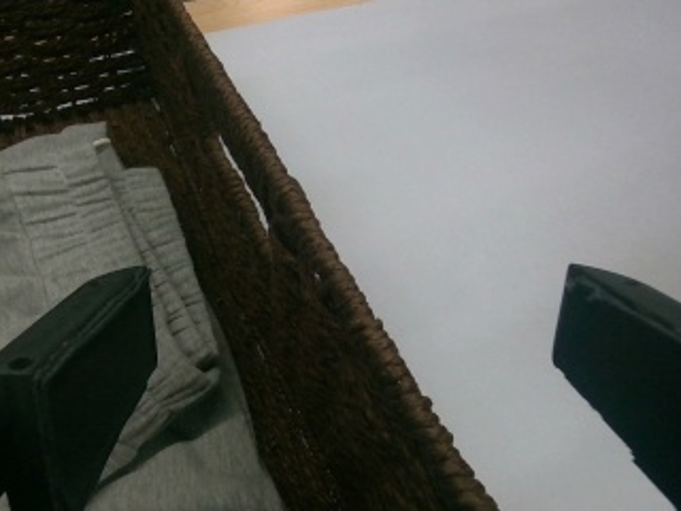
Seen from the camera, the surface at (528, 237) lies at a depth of 29 centimetres.
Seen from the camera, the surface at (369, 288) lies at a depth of 26 centimetres.
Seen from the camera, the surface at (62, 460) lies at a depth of 6 centimetres.
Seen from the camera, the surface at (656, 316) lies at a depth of 7 centimetres.
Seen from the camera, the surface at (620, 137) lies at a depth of 36 centimetres.
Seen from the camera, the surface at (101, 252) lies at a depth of 20 centimetres.
